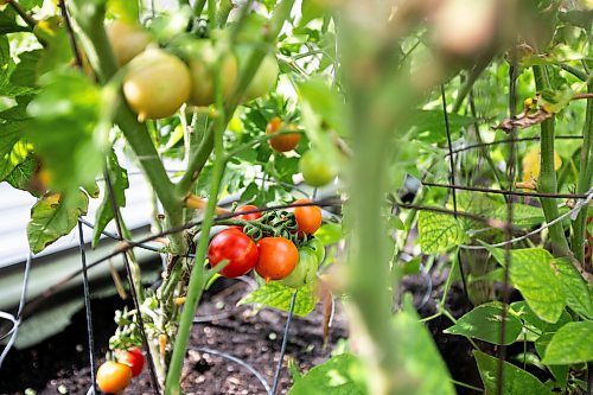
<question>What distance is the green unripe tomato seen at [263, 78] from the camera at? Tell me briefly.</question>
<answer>24.7 inches or so.</answer>
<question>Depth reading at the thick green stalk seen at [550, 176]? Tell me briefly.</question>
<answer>The thick green stalk seen at [550, 176] sits about 36.9 inches away.</answer>
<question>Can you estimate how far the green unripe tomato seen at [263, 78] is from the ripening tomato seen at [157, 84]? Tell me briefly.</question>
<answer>Best guess: 3.6 inches.</answer>
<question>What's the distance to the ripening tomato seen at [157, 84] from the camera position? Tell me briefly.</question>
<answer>The depth is 22.0 inches.</answer>
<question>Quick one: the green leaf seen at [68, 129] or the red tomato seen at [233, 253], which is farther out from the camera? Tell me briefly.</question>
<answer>That would be the red tomato.</answer>
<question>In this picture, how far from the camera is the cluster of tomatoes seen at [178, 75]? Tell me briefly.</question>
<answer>It's about 22.4 inches away.</answer>
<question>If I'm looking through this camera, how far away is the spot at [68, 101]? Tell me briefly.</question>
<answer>The spot at [68, 101] sits about 18.6 inches away.</answer>
